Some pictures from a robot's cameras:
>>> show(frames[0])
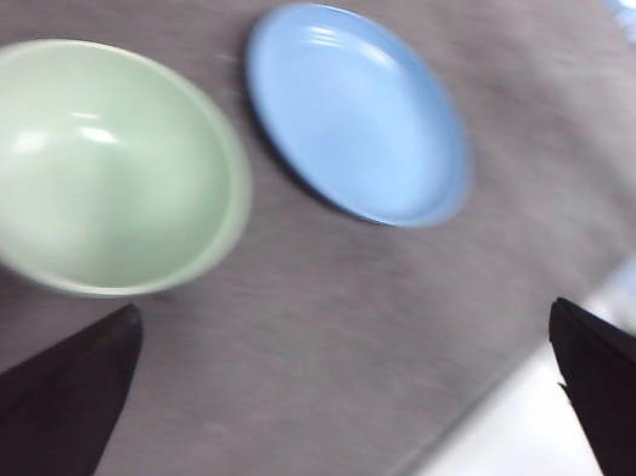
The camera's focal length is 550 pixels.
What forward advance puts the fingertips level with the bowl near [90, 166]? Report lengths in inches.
7.6
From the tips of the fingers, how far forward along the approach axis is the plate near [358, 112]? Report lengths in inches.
13.7
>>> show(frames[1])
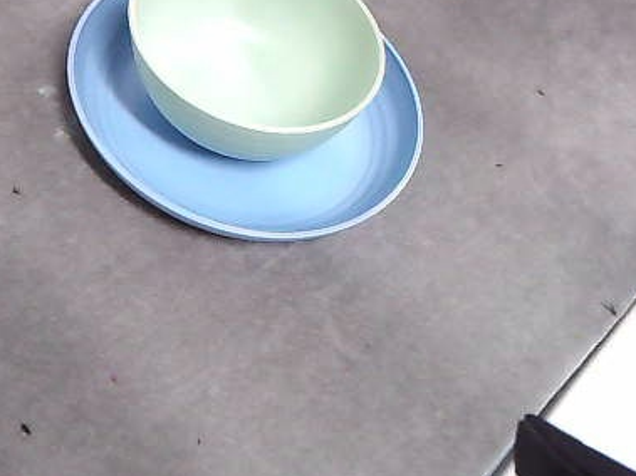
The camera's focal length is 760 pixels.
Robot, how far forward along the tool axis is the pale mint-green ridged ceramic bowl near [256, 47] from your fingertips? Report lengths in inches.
14.6
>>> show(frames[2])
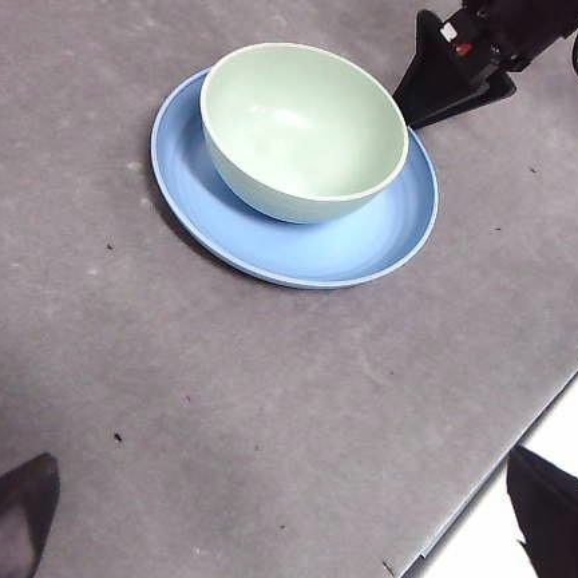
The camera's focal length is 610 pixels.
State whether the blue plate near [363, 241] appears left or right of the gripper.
right
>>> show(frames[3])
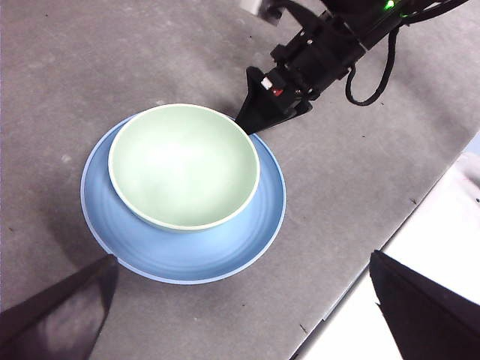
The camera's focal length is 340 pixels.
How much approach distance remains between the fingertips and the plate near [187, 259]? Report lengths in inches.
6.7
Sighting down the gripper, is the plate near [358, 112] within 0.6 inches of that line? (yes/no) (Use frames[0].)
No.
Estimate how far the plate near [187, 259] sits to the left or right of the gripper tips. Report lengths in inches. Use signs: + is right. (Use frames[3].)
-2.2
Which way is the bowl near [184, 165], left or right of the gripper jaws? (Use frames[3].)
left
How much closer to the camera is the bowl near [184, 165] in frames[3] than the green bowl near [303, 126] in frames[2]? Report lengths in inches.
3.1
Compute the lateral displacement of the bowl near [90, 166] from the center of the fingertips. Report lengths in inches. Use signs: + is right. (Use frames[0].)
-5.8
